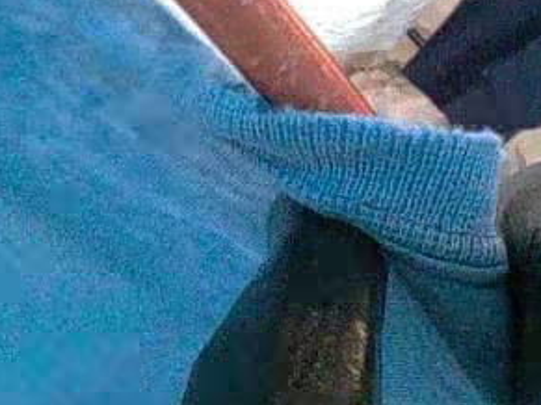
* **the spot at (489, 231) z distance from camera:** 77 millimeters.
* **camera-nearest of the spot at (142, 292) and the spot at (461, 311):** The spot at (461, 311).
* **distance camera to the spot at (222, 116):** 80 millimeters.
